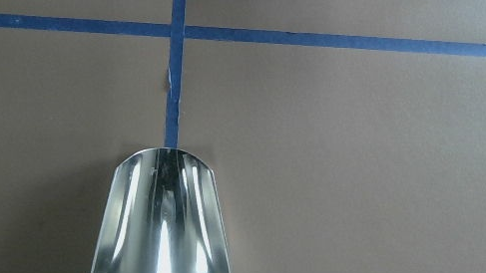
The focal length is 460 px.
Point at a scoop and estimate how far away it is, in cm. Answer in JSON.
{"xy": [162, 255], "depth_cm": 32.2}
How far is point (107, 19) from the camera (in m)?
0.35
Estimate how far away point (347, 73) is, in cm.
35.8
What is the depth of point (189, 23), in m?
0.35
